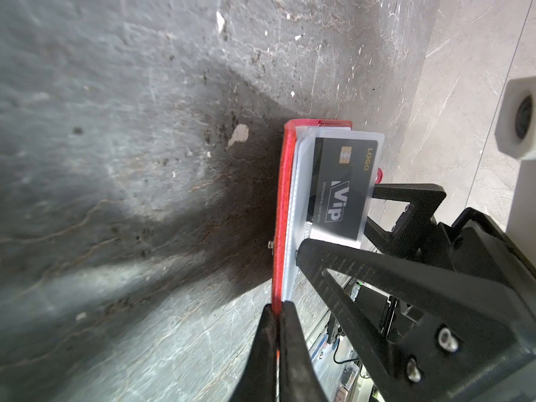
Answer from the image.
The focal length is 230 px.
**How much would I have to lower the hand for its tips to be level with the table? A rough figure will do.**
36 millimetres.

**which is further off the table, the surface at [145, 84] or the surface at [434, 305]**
The surface at [434, 305].

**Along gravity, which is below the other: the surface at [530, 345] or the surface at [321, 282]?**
The surface at [321, 282].

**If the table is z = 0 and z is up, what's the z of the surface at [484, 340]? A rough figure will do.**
100 millimetres.

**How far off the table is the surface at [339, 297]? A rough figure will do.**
52 millimetres.

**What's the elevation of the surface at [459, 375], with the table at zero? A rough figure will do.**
99 millimetres.

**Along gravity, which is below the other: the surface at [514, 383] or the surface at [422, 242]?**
The surface at [422, 242].

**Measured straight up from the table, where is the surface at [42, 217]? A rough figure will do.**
0 millimetres.

